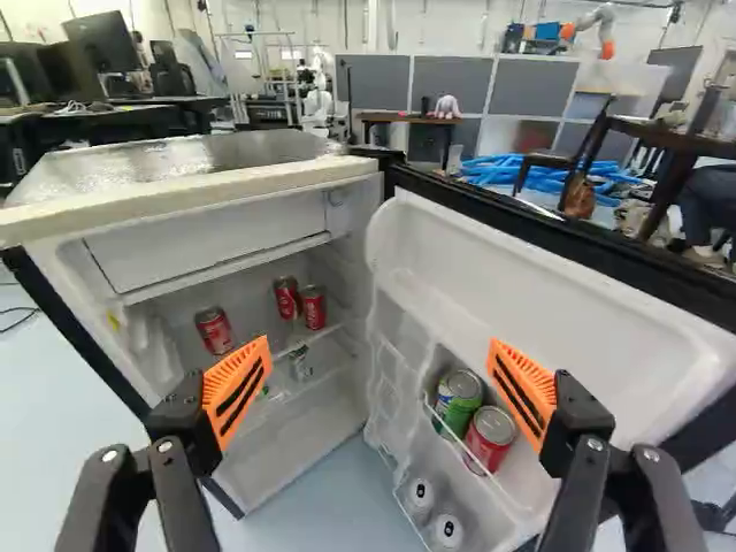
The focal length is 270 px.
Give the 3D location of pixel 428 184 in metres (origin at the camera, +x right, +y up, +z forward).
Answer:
(0.066, 0.144, 0.378)

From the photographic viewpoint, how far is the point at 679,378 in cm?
20.4

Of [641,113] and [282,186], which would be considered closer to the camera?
[282,186]

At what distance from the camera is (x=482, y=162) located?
3.257 metres

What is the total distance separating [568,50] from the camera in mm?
2892

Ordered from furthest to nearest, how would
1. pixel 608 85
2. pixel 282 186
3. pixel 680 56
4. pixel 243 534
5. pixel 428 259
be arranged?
pixel 680 56 > pixel 608 85 > pixel 243 534 > pixel 428 259 > pixel 282 186

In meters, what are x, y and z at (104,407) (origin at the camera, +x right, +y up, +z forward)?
(-0.923, -0.395, 0.880)

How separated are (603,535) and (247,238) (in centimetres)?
109.7

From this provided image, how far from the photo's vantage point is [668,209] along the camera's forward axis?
166.8 cm

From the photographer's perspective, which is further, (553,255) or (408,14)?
(408,14)

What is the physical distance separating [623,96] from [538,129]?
0.895 meters

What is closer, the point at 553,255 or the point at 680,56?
the point at 553,255

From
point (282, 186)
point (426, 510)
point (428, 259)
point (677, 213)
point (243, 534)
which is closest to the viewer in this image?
point (282, 186)

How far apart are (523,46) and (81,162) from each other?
4.098m

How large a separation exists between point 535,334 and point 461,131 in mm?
3556

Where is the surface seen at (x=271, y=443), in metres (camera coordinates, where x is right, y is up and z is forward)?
(-0.326, -0.462, 0.813)

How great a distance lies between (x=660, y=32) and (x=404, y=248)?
862.1 centimetres

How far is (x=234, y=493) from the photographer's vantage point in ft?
2.023

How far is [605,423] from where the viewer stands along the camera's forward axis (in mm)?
109

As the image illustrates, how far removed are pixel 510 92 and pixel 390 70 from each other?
1.323 meters

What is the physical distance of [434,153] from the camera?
322.9 centimetres

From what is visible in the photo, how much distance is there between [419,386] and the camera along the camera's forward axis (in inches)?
17.37

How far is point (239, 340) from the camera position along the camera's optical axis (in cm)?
75.4
